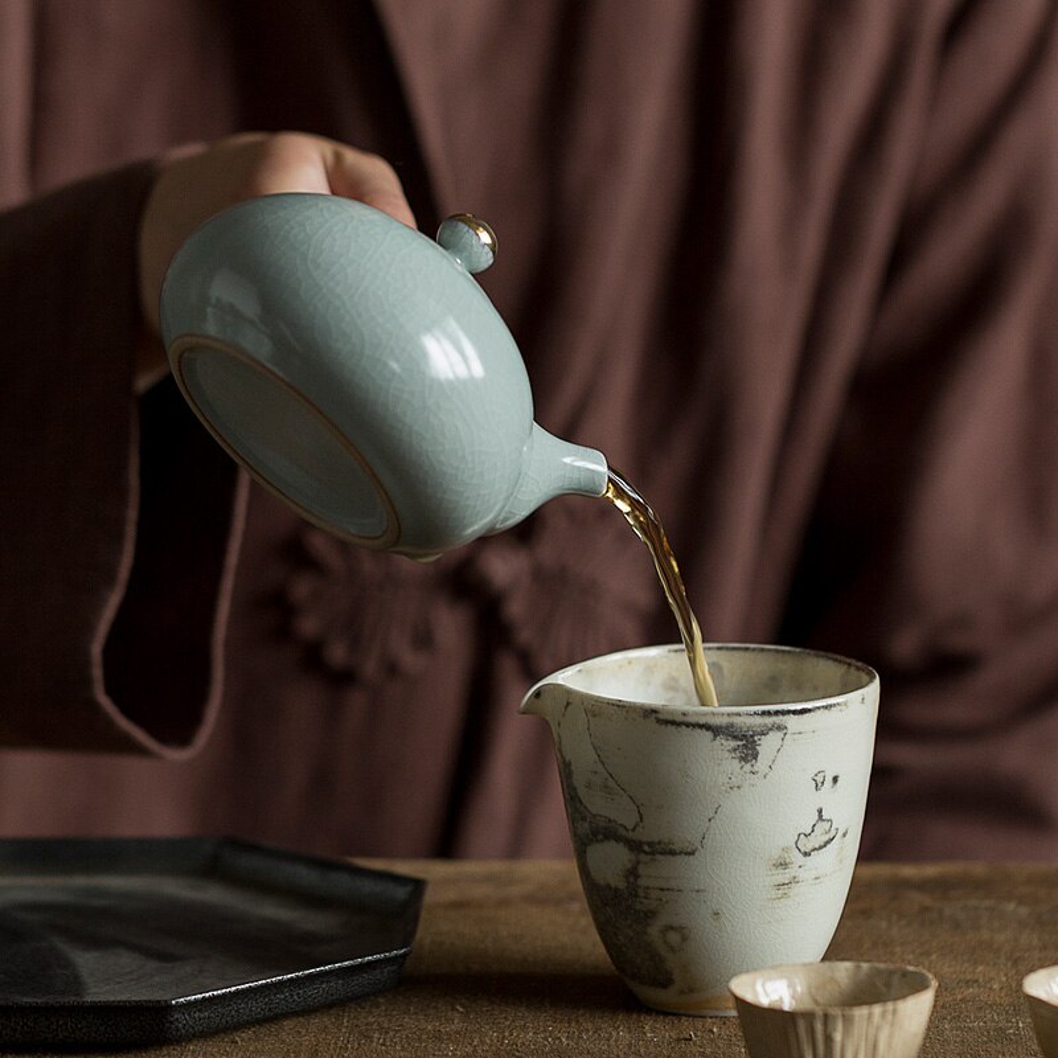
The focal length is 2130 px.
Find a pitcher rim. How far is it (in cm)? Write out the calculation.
Pixel: (716, 709)
Opposite edges: (525, 693), (880, 683)
Span in the image = √((880 − 525)² + (693 − 683)²) = 355 px
Physical span ≈ 9.4 cm
Distance from the camera = focal length × physical span / span in the image = 2130 × 9.4 / 355 = 56.4 cm
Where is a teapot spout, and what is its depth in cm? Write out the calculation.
Pixel: (552, 475)
Opposite edges: (489, 530), (594, 450)
Span in the image = √((594 − 489)² + (530 − 450)²) = 132 px
Physical span ≈ 3.5 cm
Distance from the camera = focal length × physical span / span in the image = 2130 × 3.5 / 132 = 56.5 cm
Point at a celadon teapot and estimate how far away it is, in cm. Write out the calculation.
Pixel: (363, 373)
Opposite edges: (188, 242), (537, 504)
Span in the image = √((537 − 188)² + (504 − 242)²) = 436 px
Physical span ≈ 10.7 cm
Distance from the camera = focal length × physical span / span in the image = 2130 × 10.7 / 436 = 52.3 cm
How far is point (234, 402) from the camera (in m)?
0.561
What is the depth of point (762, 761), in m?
0.563
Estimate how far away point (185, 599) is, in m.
0.786
